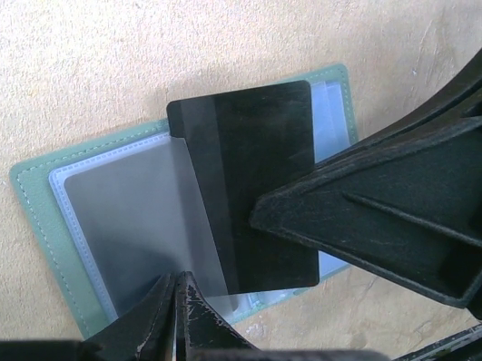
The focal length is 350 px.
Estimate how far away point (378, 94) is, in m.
0.187
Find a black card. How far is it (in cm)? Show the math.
Location: (249, 136)
Edge pixels: (237, 92), (267, 289)
Span in pixels = √((267 - 237)² + (289 - 92)²) = 199 px
Actual span ≈ 8.6 cm
Depth = focal length × actual span / span in pixels = 350 × 8.6 / 199 = 15.1 cm
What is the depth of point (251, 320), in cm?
18.2
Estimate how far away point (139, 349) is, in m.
0.070
